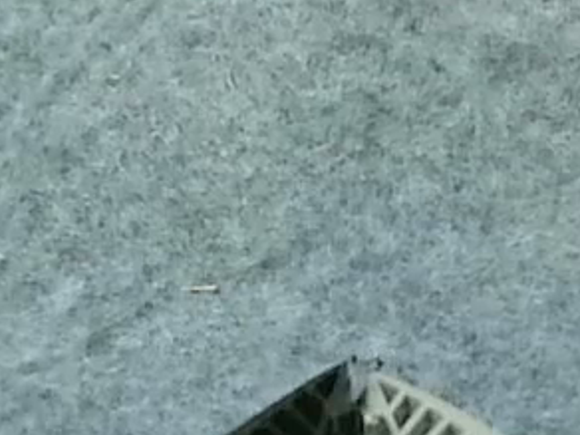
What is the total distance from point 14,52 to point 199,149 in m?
0.04

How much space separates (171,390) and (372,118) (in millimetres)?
53

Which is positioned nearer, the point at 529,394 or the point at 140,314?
the point at 529,394

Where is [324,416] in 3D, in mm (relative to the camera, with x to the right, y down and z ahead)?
(4, 26, 117)

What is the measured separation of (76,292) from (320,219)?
0.04 m

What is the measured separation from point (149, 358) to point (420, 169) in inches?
2.07

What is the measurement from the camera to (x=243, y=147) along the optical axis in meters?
0.14

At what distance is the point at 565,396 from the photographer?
0.407 feet

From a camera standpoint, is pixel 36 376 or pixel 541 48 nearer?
pixel 541 48

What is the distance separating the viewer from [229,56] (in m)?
0.15

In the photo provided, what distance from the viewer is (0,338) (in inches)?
6.15

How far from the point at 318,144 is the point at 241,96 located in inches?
0.60

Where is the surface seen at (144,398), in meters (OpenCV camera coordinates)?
(-0.023, 0.029, 0.146)

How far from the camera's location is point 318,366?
0.14m

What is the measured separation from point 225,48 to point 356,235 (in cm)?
3.7

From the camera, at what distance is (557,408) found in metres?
0.12

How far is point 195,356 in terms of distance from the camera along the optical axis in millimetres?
144

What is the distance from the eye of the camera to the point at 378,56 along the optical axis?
138mm

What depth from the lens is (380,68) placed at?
13.8cm

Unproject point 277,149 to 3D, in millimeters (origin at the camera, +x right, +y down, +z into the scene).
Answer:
(-2, -11, 143)
